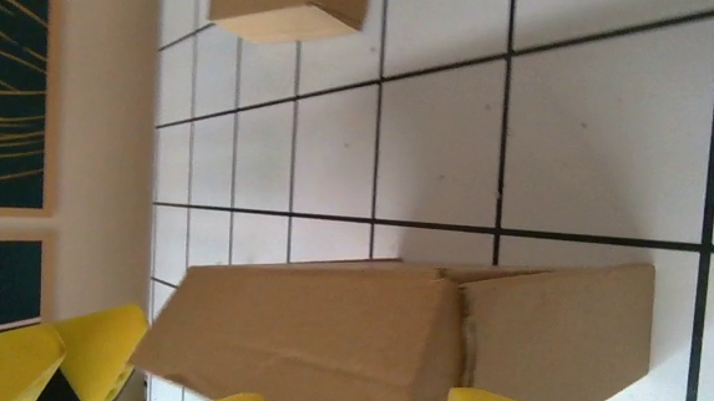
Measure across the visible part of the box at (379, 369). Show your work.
Real size ≈ 21.4 cm
Edges: (142, 369), (643, 371)
Size in pixels = √((643 − 142)² + (371 − 369)²) = 501 px
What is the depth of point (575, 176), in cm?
25.0
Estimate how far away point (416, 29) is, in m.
0.325
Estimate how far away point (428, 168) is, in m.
0.320
